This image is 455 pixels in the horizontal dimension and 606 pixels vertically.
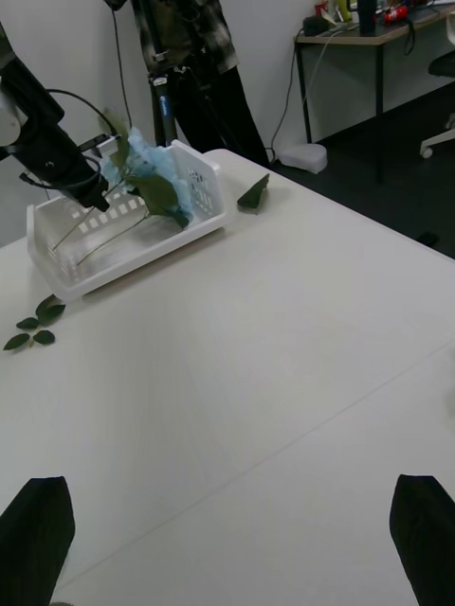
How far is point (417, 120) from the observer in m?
2.577

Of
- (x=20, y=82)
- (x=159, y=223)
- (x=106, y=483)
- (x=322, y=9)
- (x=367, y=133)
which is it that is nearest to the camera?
(x=106, y=483)

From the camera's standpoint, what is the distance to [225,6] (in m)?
1.992

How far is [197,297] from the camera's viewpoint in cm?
60.3

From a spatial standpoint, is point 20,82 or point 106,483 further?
point 20,82

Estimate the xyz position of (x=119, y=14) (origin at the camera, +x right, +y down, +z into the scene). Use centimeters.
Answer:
(-51.1, -144.3, 183.2)

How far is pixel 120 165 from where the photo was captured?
2.349 feet

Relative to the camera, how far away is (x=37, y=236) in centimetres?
68.6

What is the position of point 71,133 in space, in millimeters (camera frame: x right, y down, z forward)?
(-829, -942, 2027)

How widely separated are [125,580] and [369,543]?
0.712ft

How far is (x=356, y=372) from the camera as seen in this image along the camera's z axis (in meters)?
0.424

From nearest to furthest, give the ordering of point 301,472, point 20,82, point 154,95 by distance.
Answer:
1. point 301,472
2. point 20,82
3. point 154,95

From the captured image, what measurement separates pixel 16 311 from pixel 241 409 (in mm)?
529

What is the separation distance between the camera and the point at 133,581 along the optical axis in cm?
33.0

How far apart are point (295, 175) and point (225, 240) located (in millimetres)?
1982

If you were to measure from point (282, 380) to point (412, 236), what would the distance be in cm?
156.0

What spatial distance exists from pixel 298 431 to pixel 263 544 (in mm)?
112

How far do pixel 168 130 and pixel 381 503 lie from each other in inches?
47.57

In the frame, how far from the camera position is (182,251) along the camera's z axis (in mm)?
721

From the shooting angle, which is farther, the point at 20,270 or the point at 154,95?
the point at 154,95

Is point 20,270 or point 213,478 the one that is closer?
point 213,478

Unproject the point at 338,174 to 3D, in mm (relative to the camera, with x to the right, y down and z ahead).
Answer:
(730, -816, 2332)

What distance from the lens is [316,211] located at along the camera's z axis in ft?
2.286
